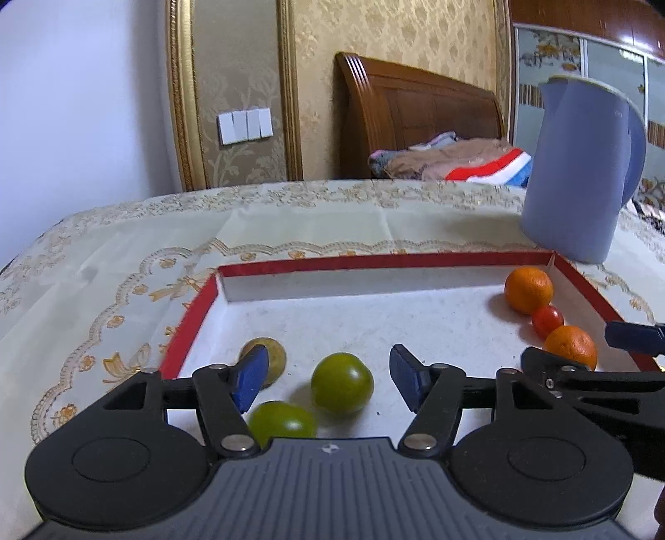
The green tomato seen at <343, 383> lies at roughly 152 mm from the camera.
From the viewpoint of this photo, the red cherry tomato seen at <545, 319> is 191 mm away.
In reality, the green tomato seen at <343, 383> is 33 mm wide.
